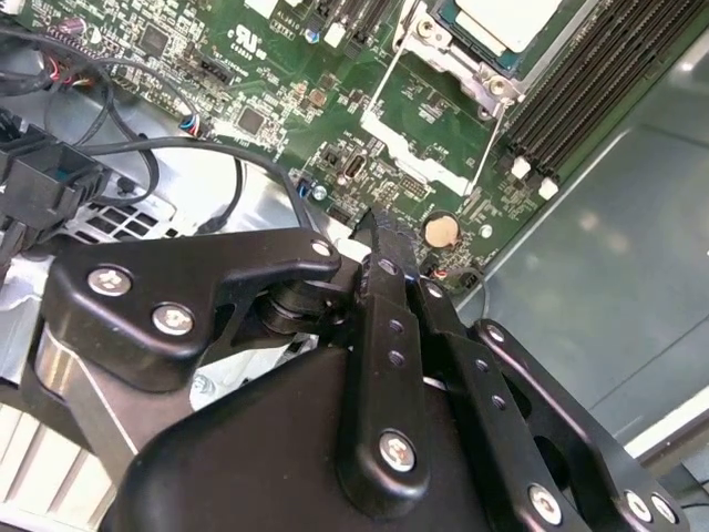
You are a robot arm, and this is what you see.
### What's the camera depth reading for the point at (542,234)? Answer in a sentence.
It's about 25 centimeters away.

### Please tell me whether the point at (274,178) or the point at (379,49) is farther from the camera. Answer in a sentence.
The point at (274,178) is further away.

### Now find how far the point at (475,119) is from the point at (286,182). Answer in a sentence.
That's roughly 11 centimeters.

### What depth does the camera see the point at (191,341) at? Answer in a sentence.
The camera is 7 centimeters from the point at (191,341).

### Please tell me the depth of the point at (475,119) as seen from the camera. Tell me briefly.
23 centimeters, roughly.

